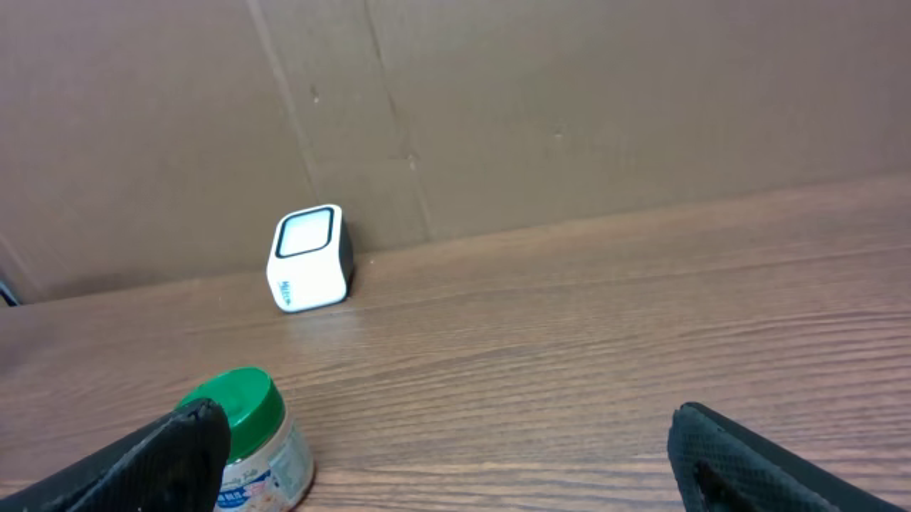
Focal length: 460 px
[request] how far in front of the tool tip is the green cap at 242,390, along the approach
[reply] 15.8 cm
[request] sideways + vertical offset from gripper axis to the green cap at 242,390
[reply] left 13.4 cm and down 13.0 cm
